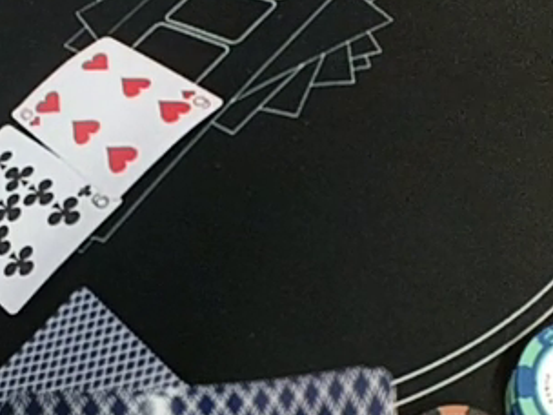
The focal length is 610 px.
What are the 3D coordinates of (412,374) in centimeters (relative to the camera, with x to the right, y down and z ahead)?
(4.2, 4.9, 18.0)

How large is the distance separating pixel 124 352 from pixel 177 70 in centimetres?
13.1

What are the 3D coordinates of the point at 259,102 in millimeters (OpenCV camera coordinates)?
(-6, -42, 248)

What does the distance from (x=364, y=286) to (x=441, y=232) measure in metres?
0.033

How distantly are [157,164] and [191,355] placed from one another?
0.267 ft

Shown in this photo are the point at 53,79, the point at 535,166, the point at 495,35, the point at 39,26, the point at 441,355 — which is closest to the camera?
the point at 441,355

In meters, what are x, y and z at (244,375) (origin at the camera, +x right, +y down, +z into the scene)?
(-0.010, 0.053, 0.187)

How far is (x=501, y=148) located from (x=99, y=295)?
15.7 centimetres

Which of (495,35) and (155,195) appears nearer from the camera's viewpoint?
(155,195)

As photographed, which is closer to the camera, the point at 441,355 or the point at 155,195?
the point at 441,355

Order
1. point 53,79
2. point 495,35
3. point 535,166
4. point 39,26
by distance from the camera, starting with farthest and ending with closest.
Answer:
point 39,26 > point 53,79 > point 495,35 > point 535,166

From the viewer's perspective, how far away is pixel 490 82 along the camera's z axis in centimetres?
23.7

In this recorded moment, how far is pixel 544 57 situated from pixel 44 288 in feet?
0.731

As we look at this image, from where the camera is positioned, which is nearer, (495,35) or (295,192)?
(295,192)

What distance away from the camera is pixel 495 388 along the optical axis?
173mm

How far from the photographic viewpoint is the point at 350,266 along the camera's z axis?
20.2cm

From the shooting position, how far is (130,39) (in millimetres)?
285

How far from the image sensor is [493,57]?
0.245 m

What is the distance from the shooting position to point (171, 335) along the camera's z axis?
198mm

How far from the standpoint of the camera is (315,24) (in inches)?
10.57

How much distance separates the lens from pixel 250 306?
0.199m

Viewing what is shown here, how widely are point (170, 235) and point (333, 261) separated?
6.0 centimetres

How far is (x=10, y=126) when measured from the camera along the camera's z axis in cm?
26.6
